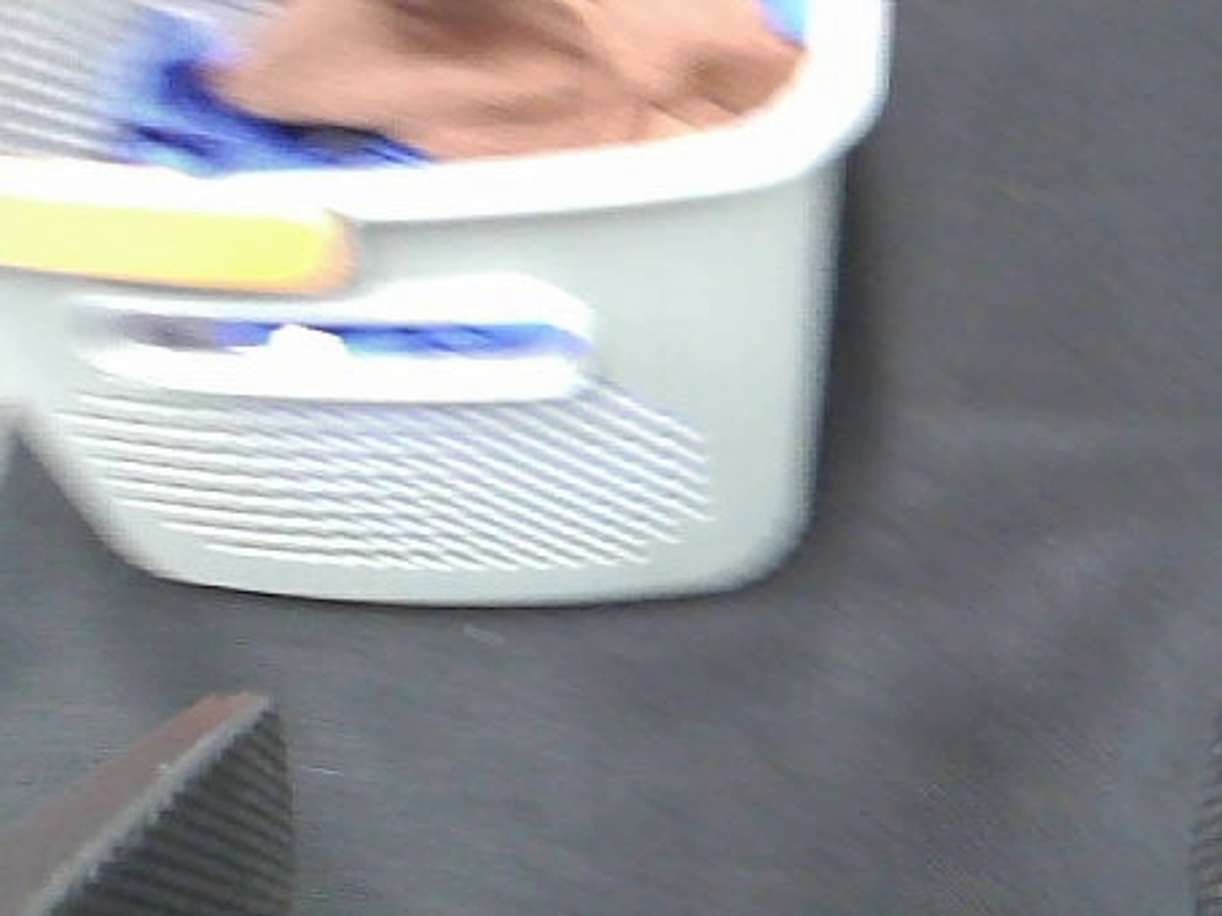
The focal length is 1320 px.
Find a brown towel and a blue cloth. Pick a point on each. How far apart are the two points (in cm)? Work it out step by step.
Brown towel: at (527, 6), depth ≈ 47.1 cm
Blue cloth: at (159, 84), depth ≈ 49.4 cm
Difference across the image ≈ 14.1 cm
Depth difference = 49.4 - 47.1 = 2.3 cm
Distance = √(difference across the image² + depth difference²) = √(14.1² + 2.3²) = 14.3 cm
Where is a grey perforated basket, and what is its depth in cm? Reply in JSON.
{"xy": [431, 396], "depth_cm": 33.2}
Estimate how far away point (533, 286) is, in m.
0.306
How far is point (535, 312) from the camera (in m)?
0.311
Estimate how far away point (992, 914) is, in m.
0.383
